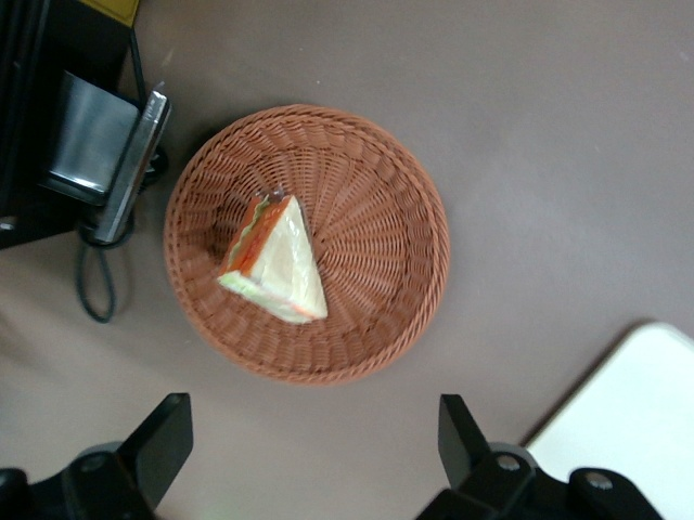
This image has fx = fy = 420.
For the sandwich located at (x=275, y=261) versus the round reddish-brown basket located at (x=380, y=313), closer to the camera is the sandwich.
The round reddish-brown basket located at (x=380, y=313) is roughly 29 cm across.
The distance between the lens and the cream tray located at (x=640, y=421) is 52 cm.
